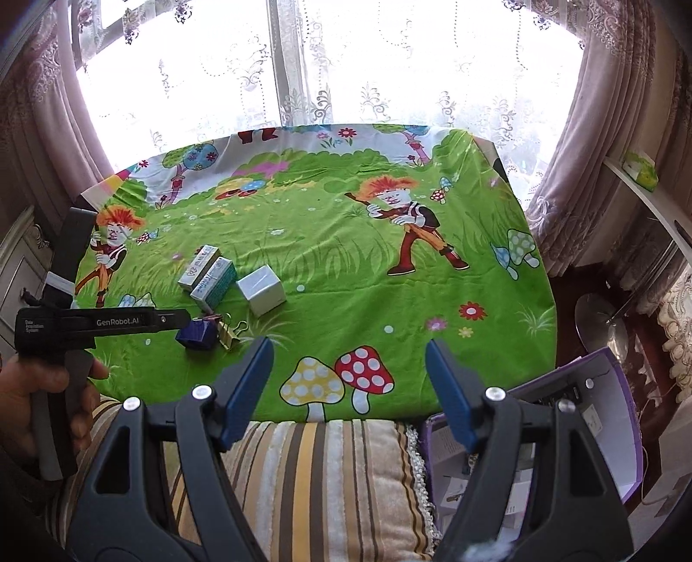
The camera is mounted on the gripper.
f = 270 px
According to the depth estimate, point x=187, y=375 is 250 mm from the camera.
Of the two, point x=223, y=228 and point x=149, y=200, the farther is point x=149, y=200.
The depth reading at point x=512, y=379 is 236 mm.
